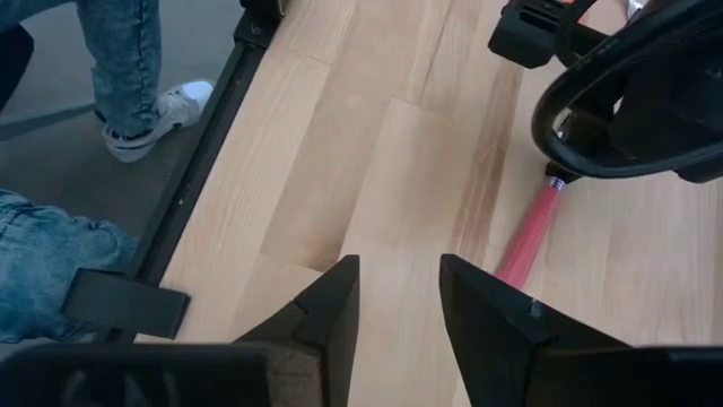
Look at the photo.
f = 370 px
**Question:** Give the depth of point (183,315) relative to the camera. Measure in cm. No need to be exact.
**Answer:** 20 cm

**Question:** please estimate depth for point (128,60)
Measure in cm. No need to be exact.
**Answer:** 70 cm

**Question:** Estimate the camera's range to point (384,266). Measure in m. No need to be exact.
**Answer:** 0.23 m

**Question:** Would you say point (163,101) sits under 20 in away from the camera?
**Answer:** nope

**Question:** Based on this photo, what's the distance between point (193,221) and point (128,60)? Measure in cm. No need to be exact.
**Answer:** 66 cm

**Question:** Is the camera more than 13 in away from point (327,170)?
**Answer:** nope

